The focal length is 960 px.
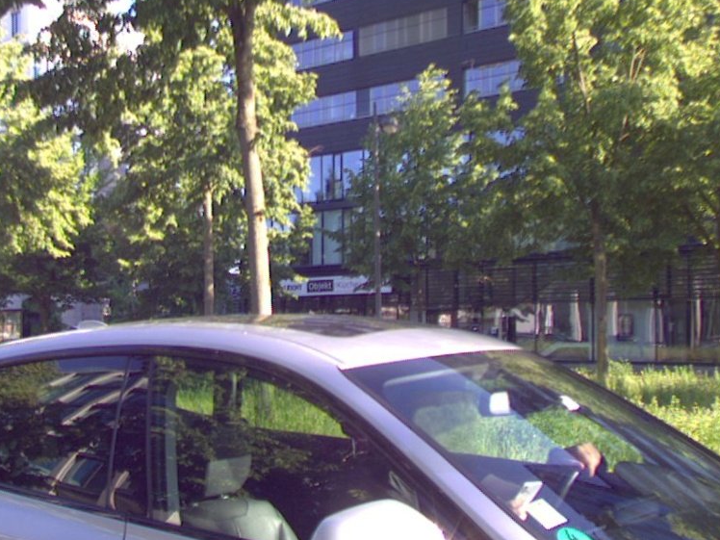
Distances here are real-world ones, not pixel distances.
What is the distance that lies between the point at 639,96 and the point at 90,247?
101 ft

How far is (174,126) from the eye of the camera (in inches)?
1054

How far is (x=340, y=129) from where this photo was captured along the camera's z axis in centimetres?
5242

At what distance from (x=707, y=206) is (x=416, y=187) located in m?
9.30

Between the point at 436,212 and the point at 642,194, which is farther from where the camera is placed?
the point at 436,212

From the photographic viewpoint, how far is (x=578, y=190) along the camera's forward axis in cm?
1939

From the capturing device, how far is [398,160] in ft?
107

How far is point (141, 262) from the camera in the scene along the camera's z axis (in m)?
36.0

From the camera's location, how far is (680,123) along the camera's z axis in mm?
19477

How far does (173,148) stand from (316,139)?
27.9 meters

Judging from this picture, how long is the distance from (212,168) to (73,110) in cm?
1222

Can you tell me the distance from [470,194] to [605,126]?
52.0 ft

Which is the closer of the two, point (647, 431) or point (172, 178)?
point (647, 431)

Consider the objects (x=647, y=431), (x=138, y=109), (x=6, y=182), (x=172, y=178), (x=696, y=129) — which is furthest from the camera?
(x=6, y=182)

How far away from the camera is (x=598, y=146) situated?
64.4 feet

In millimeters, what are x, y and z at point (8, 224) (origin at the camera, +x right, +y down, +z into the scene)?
(-10972, -1430, 28716)

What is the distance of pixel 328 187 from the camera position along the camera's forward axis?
56288 mm

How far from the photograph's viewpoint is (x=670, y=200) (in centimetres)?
2843

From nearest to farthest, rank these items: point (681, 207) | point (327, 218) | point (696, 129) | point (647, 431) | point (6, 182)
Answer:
point (647, 431) < point (696, 129) < point (6, 182) < point (681, 207) < point (327, 218)

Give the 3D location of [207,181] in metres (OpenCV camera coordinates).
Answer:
(-3.99, -2.25, 24.78)

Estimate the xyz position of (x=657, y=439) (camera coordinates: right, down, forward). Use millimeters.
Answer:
(864, 494, 3057)

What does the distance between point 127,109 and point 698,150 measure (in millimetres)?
13573

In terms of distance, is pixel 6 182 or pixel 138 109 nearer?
pixel 138 109
